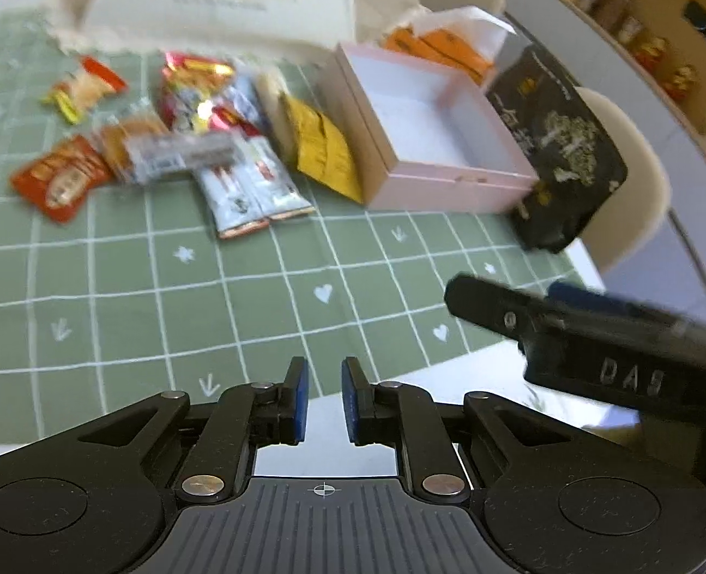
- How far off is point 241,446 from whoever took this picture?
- 0.072m
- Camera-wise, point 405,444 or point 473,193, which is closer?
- point 405,444
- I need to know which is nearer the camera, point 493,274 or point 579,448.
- point 579,448
